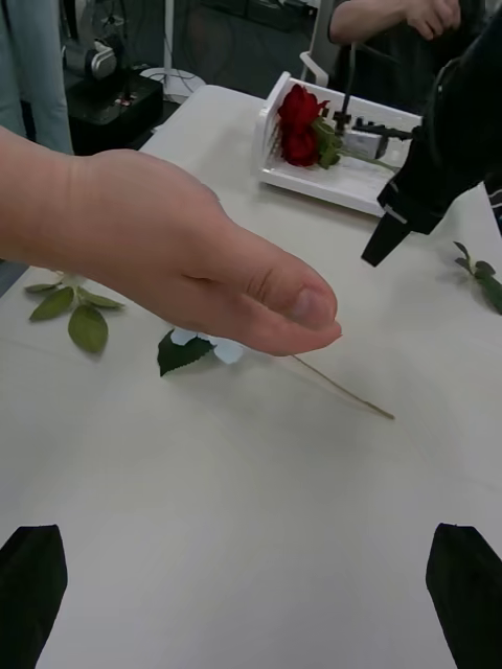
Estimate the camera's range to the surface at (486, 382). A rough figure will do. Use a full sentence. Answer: Relative to the camera, the surface at (486, 382) sits at a depth of 0.55 m.
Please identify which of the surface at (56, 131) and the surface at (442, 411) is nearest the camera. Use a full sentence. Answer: For the surface at (56, 131) versus the surface at (442, 411), closer to the camera is the surface at (442, 411).
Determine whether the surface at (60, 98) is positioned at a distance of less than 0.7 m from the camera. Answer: No
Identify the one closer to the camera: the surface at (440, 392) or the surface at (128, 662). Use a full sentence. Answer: In the comparison between the surface at (440, 392) and the surface at (128, 662), the closer to the camera is the surface at (128, 662).
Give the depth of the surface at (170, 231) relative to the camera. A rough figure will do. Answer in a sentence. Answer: The distance from the camera to the surface at (170, 231) comes out to 0.18 m.
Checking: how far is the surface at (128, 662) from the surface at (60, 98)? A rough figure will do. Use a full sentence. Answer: The actual distance between the surface at (128, 662) and the surface at (60, 98) is close to 1.86 m.
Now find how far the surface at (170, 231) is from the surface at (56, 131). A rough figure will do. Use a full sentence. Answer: The 3D distance between the surface at (56, 131) and the surface at (170, 231) comes to 1.85 m.
